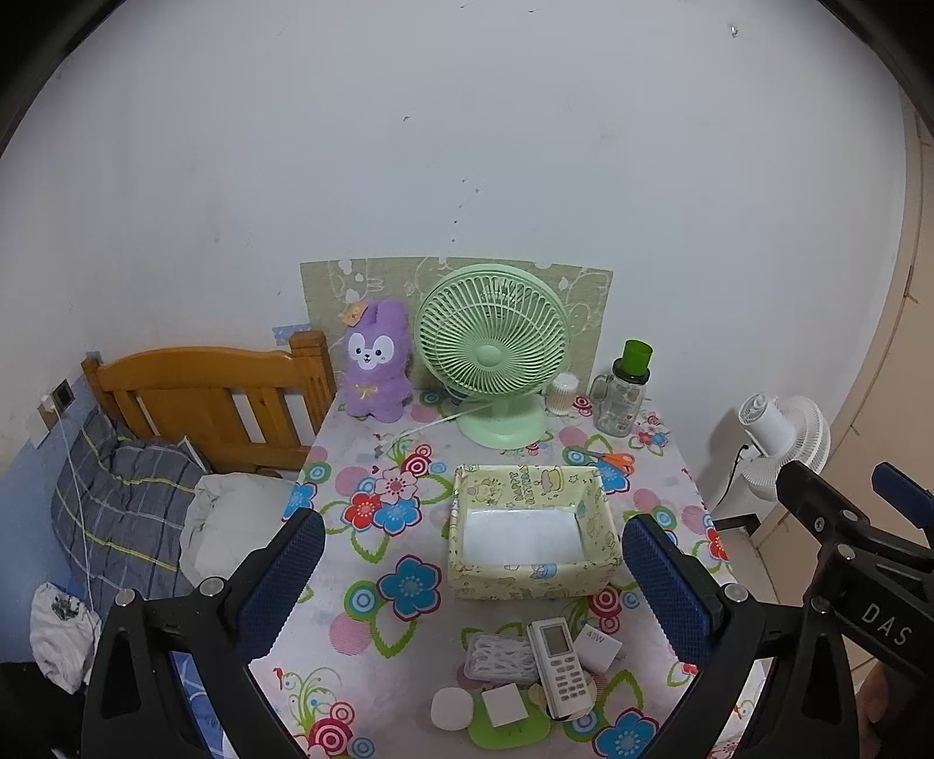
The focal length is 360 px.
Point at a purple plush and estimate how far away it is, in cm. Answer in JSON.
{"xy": [377, 386], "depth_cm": 64.0}
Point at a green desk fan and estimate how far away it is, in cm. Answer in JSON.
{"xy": [491, 327], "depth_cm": 44.6}
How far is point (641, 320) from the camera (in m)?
0.674
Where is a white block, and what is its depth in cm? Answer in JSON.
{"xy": [504, 702], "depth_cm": 28.4}
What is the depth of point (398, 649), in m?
0.355
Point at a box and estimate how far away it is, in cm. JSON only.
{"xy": [530, 531], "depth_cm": 49.1}
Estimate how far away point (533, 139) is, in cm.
46.5
